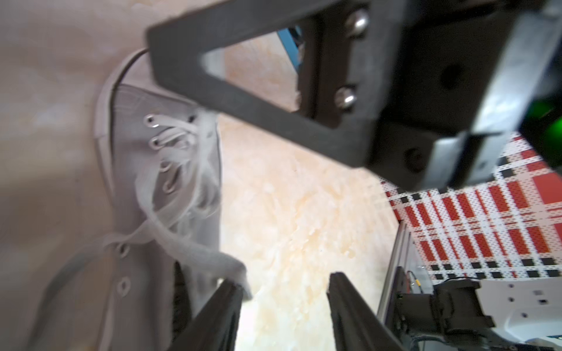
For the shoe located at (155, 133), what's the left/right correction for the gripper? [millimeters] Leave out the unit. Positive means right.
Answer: -87
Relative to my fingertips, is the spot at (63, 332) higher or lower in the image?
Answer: lower
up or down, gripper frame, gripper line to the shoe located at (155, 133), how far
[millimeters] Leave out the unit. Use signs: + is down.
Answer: -50
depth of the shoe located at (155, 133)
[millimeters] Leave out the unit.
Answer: 133
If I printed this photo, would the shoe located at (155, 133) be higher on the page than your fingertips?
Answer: yes
